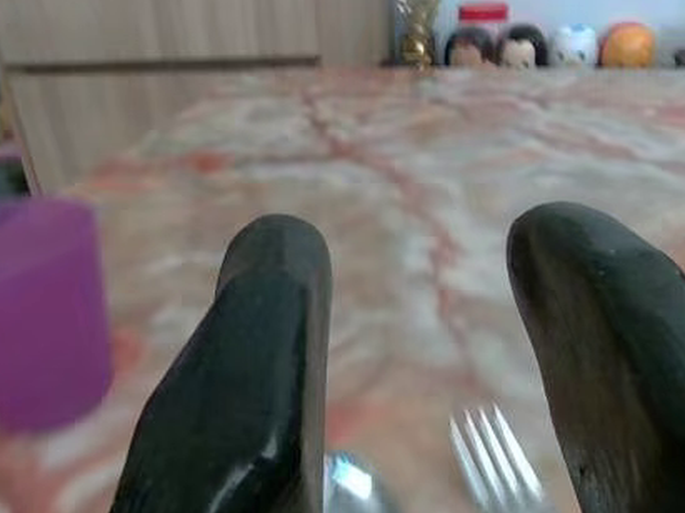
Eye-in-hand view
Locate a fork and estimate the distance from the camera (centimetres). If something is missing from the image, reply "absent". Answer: (505, 488), 23.6 cm
